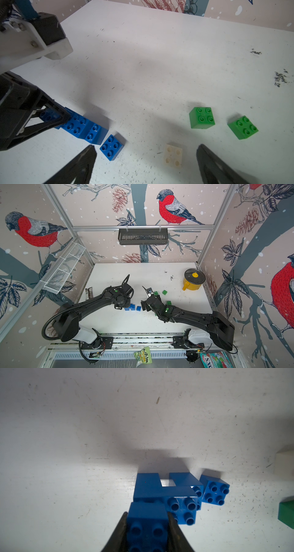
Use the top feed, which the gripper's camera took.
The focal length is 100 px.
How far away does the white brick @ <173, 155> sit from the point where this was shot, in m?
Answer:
0.185 m.
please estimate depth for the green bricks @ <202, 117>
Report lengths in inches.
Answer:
7.7 in.
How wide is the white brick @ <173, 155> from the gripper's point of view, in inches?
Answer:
1.2 in.
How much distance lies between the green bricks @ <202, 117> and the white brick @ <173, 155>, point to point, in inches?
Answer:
3.3 in.
